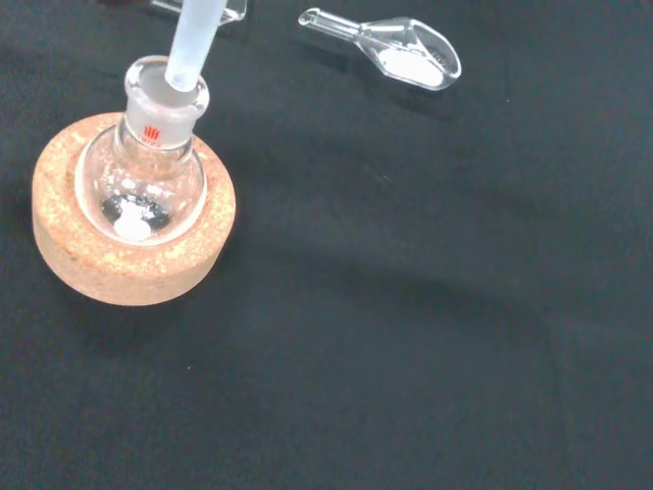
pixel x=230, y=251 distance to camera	28.9 centimeters
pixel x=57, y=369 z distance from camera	23.7 centimeters
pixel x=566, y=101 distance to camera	45.2 centimeters
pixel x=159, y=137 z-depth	21.4 centimeters
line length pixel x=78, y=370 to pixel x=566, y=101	37.3 centimeters
